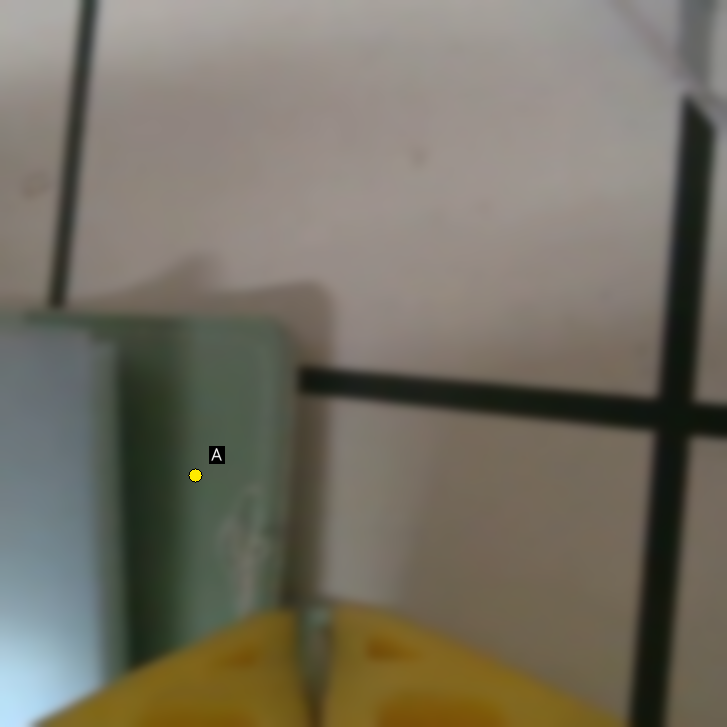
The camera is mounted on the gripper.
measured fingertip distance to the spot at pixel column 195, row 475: 41 mm.
